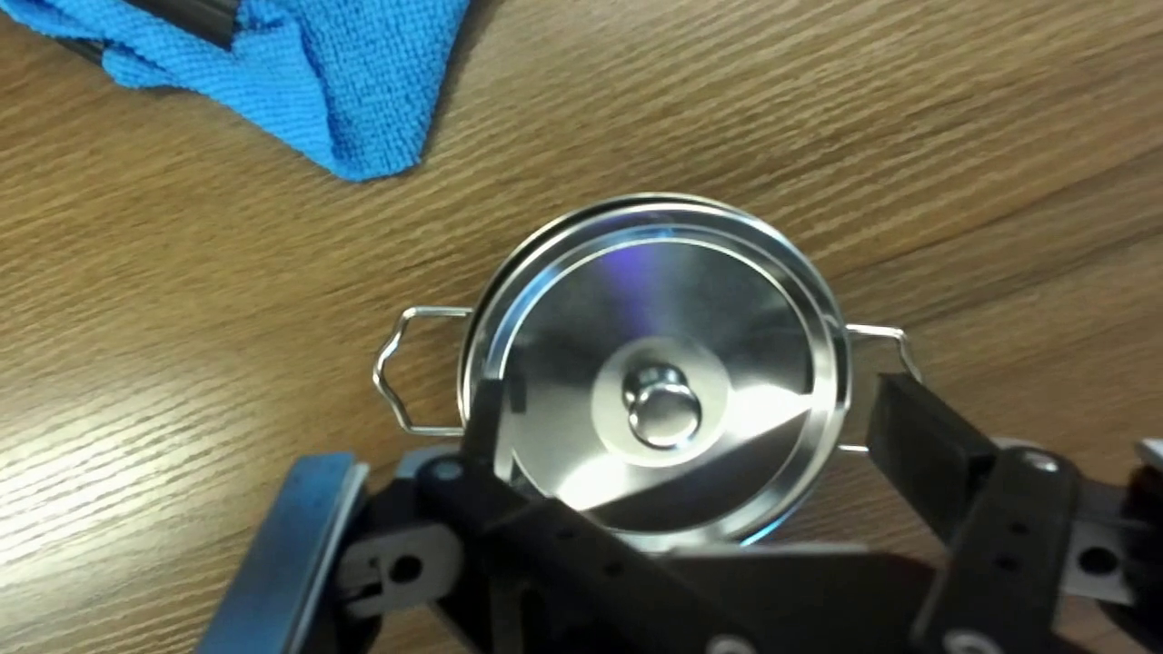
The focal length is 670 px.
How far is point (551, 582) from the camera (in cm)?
8.3
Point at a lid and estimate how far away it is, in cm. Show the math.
Position in the image: (660, 337)
Endpoints: (495, 278), (831, 452)
Size in the image = √((831 − 495)² + (452 − 278)²) = 378 px
True size ≈ 10.0 cm
Distance = focal length × true size / size in the image = 670 × 10.0 / 378 = 17.7 cm
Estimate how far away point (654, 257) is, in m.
0.17
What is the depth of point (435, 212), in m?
0.19
